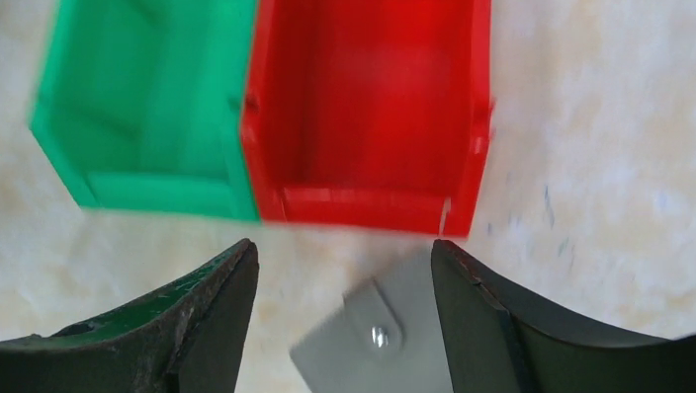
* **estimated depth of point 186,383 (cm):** 8.3
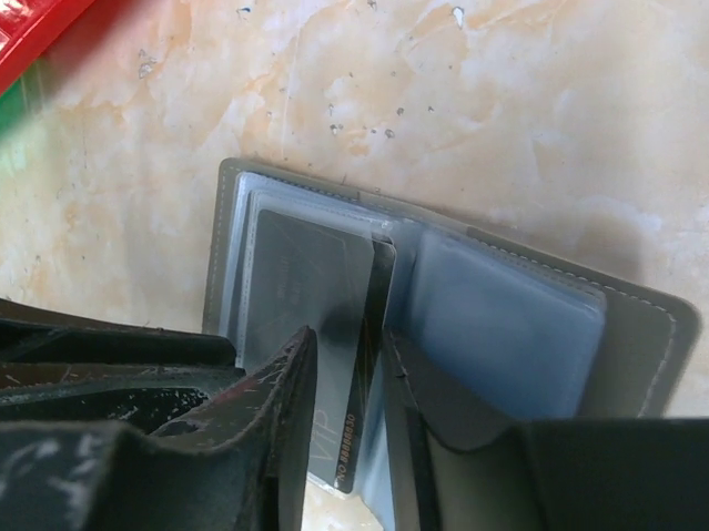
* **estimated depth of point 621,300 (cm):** 12.2
